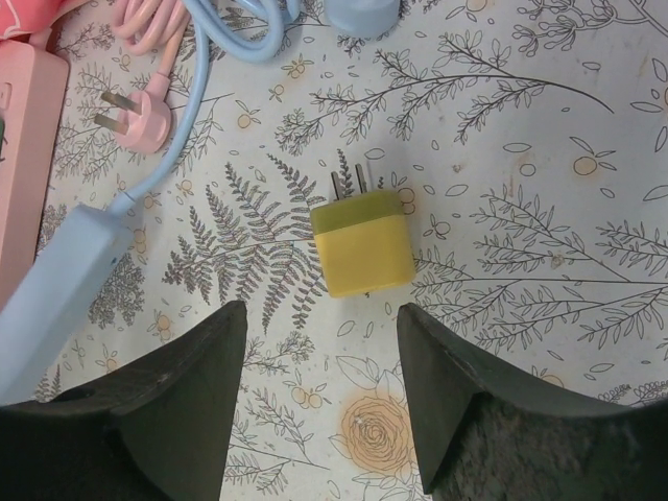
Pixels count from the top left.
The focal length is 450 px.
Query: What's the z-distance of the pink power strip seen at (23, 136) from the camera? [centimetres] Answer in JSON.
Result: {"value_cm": 30.4}
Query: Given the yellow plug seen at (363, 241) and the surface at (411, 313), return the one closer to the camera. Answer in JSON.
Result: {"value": "surface at (411, 313)"}
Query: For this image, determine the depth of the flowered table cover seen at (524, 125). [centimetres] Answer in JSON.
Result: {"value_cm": 20.2}
